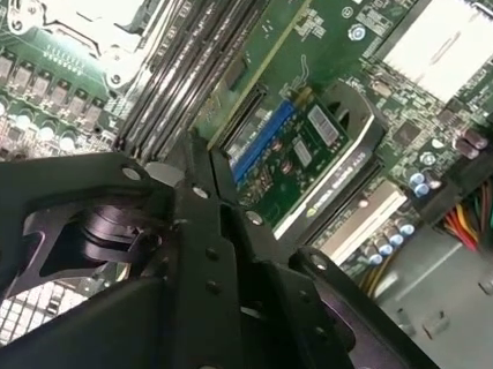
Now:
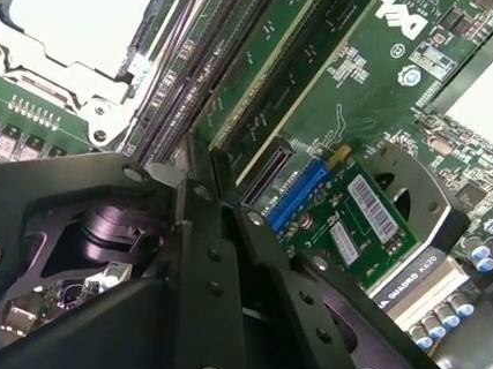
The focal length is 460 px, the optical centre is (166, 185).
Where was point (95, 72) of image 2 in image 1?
[114, 25]
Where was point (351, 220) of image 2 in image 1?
[308, 137]
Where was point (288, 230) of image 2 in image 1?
[263, 155]
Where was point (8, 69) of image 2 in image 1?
[46, 23]
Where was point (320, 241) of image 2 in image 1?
[286, 156]
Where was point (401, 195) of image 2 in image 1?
[344, 115]
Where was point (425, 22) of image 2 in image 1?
out of view
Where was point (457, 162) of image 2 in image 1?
[397, 103]
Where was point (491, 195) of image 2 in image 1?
[424, 132]
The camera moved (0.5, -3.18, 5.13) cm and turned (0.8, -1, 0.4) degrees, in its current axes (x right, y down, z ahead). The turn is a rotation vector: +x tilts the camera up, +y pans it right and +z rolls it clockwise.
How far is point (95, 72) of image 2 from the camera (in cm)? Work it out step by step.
In image 1: (114, 25)
Lens distortion: small
Without the rotation = (114, 25) rotated by (-0.8, 1, -0.4) degrees = (121, 33)
Shift in y = 33 − 72 = -39 px
Pixels from centre = 33 − 185 = -152 px
Depth = (focal length × move down − pixels from centre × move ahead) ÷ shift = (460 × (-3.18) − (-152) × 5.13) ÷ (-39) = (-1462.8 − (-779.76)) ÷ (-39) = -683.04 ÷ (-39) = 17.5 cm
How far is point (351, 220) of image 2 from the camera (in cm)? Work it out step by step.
In image 1: (308, 137)
Lens distortion: small
Without the rotation = (308, 137) rotated by (-0.8, 1, -0.4) degrees = (316, 142)
Shift in y = 142 − 220 = -78 px
Pixels from centre = 142 − 185 = -43 px
Depth = (focal length × move down − pixels from centre × move ahead) ÷ shift = (460 × (-3.18) − (-43) × 5.13) ÷ (-78) = (-1462.8 − (-220.59)) ÷ (-78) = -1242.21 ÷ (-78) = 15.9 cm
